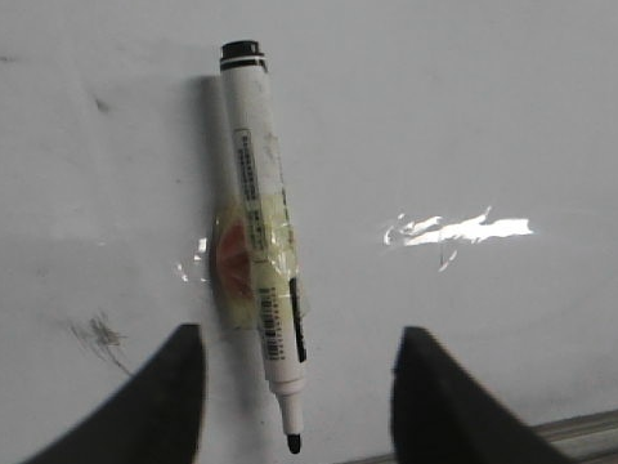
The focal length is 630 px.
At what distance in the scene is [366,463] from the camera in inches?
10.07

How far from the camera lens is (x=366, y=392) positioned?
0.833 ft

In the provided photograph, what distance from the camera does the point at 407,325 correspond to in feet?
0.858

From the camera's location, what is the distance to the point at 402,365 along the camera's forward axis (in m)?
0.108

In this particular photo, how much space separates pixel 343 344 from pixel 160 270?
0.078 m

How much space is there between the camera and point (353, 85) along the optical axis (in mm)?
242

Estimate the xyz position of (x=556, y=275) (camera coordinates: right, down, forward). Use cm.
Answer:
(11.4, 2.0, 29.6)

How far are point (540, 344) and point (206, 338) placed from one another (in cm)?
15.7

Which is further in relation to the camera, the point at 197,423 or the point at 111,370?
the point at 111,370

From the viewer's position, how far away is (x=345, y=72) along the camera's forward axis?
0.788ft

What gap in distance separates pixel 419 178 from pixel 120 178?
0.391 feet

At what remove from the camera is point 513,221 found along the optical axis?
282mm

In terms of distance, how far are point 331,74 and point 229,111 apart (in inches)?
2.08

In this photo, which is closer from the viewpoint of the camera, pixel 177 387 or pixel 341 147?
pixel 177 387

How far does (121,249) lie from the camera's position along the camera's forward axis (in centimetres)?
20.9

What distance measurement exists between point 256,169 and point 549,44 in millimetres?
165

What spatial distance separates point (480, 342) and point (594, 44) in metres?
0.151

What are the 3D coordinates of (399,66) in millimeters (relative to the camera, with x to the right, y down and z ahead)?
(37, -67, 251)

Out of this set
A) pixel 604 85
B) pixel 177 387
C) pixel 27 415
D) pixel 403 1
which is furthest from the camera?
pixel 604 85

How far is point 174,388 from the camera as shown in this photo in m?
0.092

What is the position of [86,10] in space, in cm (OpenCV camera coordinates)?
(-7.1, -7.1, 19.8)

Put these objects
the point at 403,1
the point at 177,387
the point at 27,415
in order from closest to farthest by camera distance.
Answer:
1. the point at 177,387
2. the point at 27,415
3. the point at 403,1
